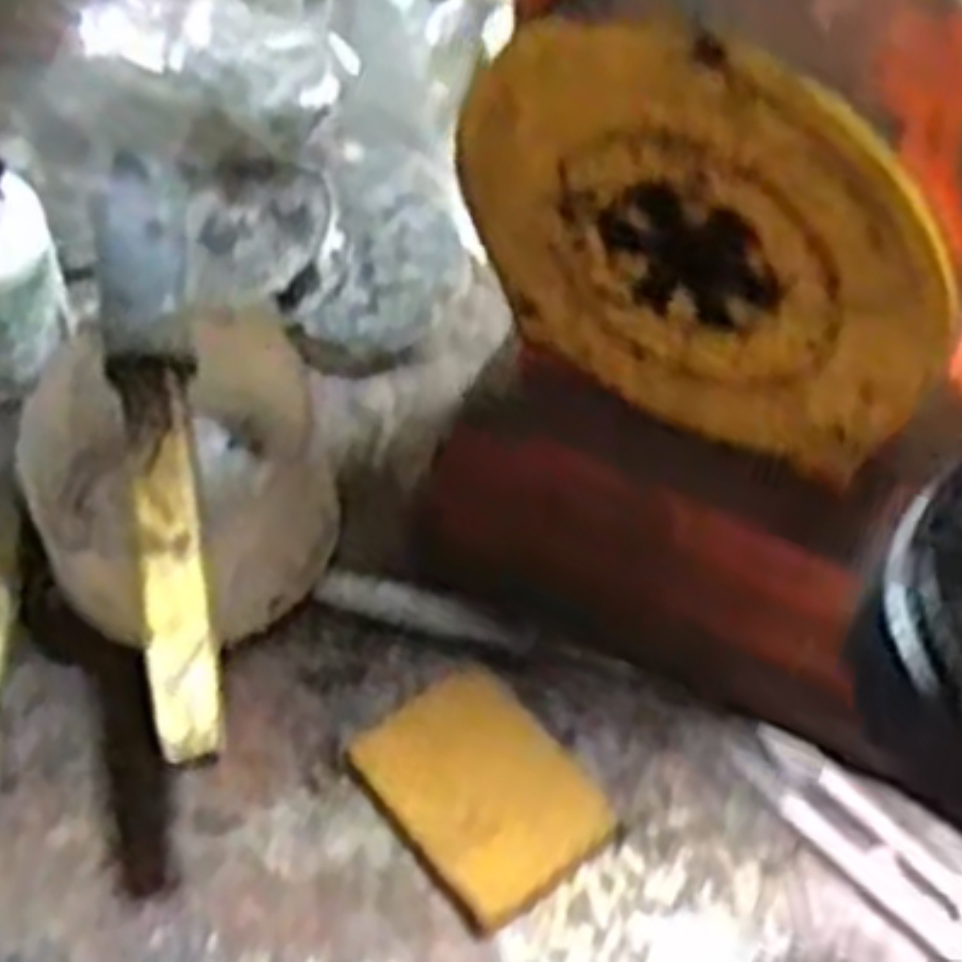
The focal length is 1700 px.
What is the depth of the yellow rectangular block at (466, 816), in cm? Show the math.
Opposite edges: (409, 698), (558, 882)
Real size: about 7.0 cm
Size in the image = sqrt((558 - 409)^2 + (882 - 698)^2) = 237 px
Distance from the camera = focal length * real size / size in the image = 1700 * 7.0 / 237 = 50.2 cm
